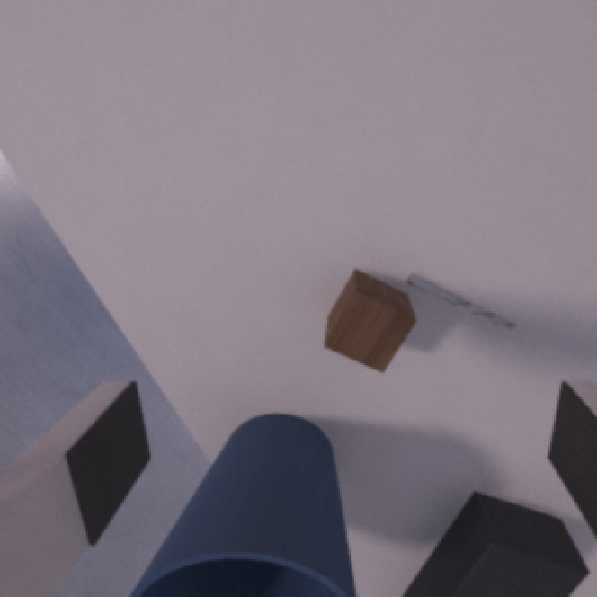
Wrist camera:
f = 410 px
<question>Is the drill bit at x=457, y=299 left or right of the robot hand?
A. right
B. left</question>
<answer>A.</answer>
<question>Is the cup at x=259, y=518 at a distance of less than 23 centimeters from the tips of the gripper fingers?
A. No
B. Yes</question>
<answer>B.</answer>
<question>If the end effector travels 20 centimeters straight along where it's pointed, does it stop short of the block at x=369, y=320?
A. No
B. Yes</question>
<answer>A.</answer>
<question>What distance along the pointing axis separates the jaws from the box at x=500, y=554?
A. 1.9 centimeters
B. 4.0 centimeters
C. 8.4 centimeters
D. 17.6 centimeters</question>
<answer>C.</answer>
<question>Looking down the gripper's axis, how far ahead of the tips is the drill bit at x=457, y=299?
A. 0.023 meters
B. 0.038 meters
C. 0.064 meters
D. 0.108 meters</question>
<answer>D.</answer>
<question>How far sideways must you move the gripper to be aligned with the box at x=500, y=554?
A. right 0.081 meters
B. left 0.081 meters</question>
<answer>A.</answer>
